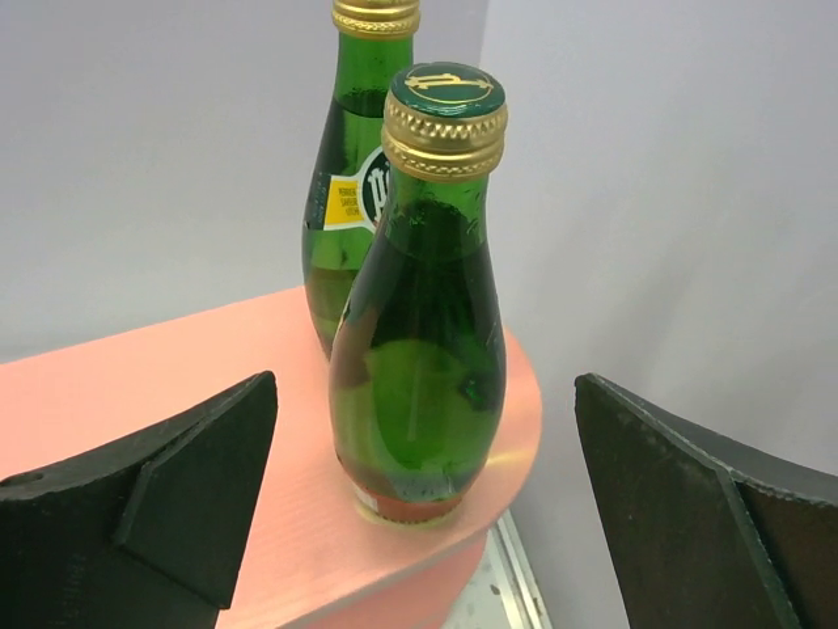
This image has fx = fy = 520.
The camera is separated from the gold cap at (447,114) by 10 cm.
